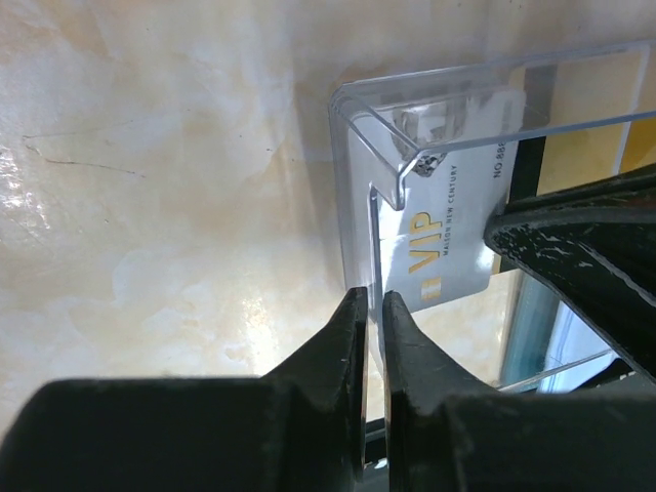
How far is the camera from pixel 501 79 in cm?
14.4

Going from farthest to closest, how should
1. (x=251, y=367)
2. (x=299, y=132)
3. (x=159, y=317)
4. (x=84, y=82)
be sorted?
(x=251, y=367) → (x=159, y=317) → (x=299, y=132) → (x=84, y=82)

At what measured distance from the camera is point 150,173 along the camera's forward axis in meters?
0.139

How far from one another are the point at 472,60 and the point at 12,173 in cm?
14.2

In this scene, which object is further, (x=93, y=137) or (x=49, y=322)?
(x=49, y=322)

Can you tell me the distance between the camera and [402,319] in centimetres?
11.2

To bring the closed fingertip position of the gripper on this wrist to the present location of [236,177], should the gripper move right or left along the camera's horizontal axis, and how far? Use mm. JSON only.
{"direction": "left", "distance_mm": 45}

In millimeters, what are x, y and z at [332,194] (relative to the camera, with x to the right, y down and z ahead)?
(2, -19, 160)

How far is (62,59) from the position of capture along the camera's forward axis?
11.9 centimetres

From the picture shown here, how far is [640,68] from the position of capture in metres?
0.152

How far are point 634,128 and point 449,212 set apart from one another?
9.8 centimetres

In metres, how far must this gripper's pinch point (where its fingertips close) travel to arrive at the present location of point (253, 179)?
0.057

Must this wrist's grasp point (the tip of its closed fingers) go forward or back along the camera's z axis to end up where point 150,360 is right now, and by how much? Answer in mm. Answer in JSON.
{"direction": "forward", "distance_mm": 29}

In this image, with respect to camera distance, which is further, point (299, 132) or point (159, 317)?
point (159, 317)

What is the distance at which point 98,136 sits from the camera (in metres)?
0.130

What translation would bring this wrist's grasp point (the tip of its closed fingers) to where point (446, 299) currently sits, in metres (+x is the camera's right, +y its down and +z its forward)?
(0.034, 0.003, 0.033)

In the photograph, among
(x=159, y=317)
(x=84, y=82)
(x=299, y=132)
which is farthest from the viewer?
(x=159, y=317)

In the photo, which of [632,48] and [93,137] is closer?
[93,137]

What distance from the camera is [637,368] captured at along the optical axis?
0.126 m

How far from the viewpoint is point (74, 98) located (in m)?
0.124

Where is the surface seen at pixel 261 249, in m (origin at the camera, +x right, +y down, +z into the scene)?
(-0.023, 0.001, 0.164)

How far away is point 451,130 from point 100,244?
115 mm

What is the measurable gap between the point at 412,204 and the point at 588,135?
0.284 ft

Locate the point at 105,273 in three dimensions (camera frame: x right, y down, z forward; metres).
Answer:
(-0.073, 0.009, 0.153)

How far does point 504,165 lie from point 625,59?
6.8 centimetres

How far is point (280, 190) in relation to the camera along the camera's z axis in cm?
15.3

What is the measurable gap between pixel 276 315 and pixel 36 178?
9.1 cm
